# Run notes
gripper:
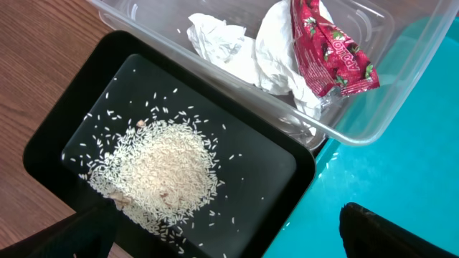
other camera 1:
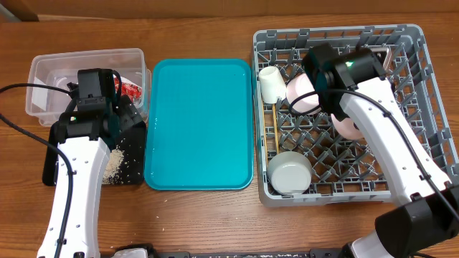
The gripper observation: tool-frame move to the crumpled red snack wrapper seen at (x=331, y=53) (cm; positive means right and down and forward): +9.2, -4.2, +14.8
